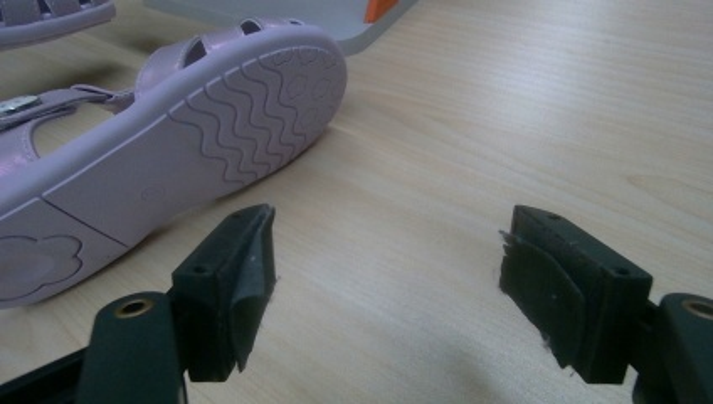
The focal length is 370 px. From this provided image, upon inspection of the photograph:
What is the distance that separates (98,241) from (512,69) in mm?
233

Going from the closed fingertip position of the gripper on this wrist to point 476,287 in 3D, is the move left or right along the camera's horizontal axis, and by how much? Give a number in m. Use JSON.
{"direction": "right", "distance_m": 0.038}

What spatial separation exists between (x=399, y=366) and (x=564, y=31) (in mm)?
242

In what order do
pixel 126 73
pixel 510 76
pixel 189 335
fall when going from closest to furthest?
pixel 189 335
pixel 510 76
pixel 126 73

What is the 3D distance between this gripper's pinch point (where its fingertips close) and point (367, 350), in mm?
50

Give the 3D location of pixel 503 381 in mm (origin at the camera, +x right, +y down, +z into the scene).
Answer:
(49, 59, 120)

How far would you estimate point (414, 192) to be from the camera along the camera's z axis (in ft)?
0.565

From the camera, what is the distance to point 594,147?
0.179m

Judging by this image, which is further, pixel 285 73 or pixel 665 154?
pixel 665 154

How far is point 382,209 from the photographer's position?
0.168 metres

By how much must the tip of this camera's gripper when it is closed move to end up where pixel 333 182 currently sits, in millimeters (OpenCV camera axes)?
(-20, -16, 68)

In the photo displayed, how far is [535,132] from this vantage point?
18.9 cm

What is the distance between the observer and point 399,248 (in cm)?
15.5

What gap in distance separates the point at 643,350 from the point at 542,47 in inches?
8.73

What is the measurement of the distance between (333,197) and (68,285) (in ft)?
0.383

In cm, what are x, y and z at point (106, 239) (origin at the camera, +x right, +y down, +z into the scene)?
(-9.9, 1.5, 14.4)

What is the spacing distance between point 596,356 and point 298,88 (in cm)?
13.4

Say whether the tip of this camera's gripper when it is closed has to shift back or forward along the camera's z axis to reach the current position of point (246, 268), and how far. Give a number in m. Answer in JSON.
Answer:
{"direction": "back", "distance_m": 0.033}

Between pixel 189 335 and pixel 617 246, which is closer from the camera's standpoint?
pixel 189 335

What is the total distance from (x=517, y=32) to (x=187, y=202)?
233 mm

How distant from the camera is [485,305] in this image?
136 mm

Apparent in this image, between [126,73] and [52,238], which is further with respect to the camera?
[126,73]

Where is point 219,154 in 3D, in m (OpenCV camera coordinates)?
(-0.055, -0.019, 0.148)

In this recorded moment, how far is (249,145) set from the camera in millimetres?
156

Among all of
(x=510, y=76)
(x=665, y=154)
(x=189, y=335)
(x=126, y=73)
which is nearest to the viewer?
(x=189, y=335)

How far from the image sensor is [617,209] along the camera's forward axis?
15.6cm

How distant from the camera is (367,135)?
19.9cm
